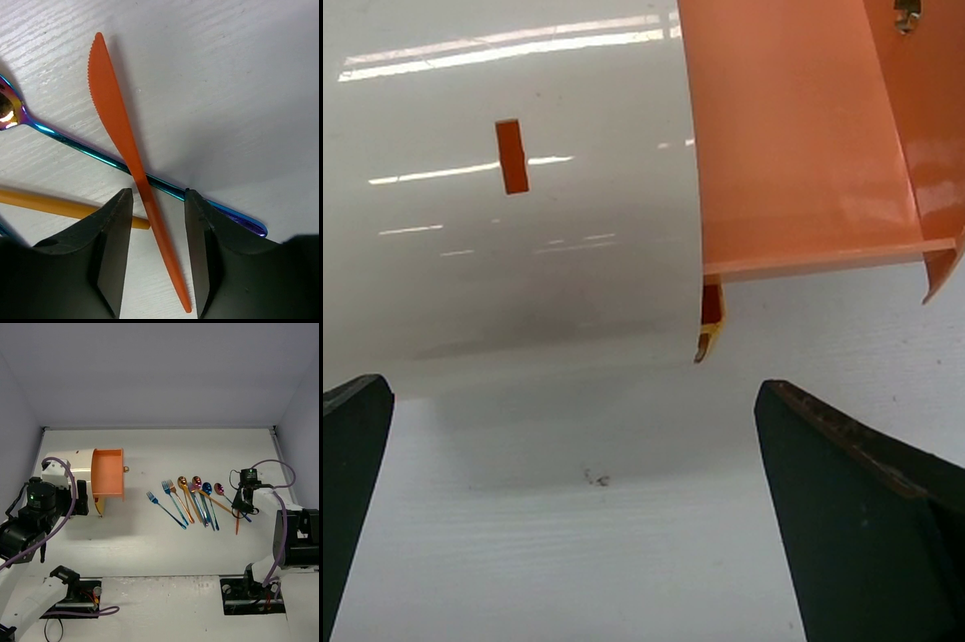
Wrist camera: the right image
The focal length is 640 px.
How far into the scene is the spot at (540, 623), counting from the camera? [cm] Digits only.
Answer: 38.7
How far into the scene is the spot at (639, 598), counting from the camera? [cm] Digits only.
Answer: 39.2
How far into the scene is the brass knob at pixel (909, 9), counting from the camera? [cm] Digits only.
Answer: 24.2
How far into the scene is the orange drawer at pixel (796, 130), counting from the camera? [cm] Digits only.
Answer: 25.4
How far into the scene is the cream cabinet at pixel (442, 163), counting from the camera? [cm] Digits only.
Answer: 18.4
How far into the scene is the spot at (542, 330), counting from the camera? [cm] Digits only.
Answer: 21.8
